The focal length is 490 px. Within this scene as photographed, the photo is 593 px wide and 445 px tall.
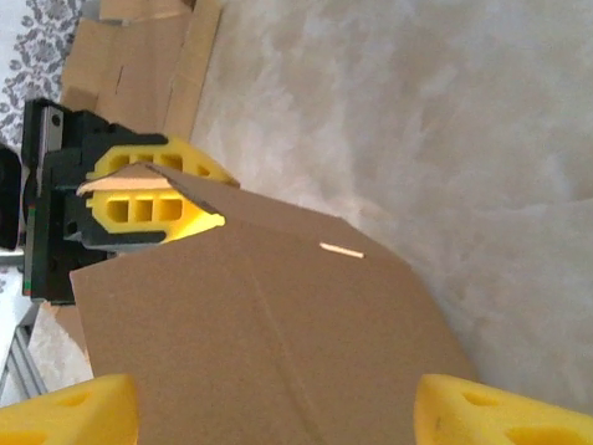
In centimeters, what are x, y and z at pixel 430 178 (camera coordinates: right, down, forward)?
(7.8, -2.6, 29.0)

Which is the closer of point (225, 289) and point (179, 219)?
point (225, 289)

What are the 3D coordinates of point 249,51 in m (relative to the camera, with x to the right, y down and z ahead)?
(-0.042, -0.152, 0.431)

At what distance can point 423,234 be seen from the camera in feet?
0.945

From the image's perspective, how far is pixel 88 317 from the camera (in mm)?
131

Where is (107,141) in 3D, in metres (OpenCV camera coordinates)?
(-0.087, -0.038, 0.221)

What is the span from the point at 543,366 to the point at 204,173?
0.183 m

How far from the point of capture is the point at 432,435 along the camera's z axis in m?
0.087

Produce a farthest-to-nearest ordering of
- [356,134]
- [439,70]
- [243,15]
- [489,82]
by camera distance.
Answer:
[243,15] > [356,134] > [439,70] > [489,82]

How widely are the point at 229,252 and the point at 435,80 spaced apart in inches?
8.03

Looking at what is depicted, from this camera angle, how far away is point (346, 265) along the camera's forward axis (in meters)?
0.207

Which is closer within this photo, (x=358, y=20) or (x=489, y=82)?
(x=489, y=82)

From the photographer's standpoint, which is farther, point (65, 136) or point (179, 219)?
point (65, 136)

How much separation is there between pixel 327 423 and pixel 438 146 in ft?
0.664

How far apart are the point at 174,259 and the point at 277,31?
31.4 cm

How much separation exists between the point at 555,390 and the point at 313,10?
304 mm

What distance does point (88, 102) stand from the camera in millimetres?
654

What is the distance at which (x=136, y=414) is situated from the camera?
9.3 centimetres

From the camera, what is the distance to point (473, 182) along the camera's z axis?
0.890 feet

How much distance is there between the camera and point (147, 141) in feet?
0.729

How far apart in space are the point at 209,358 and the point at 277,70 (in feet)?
1.036

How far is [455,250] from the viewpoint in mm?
274

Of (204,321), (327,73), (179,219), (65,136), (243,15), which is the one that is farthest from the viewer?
(243,15)
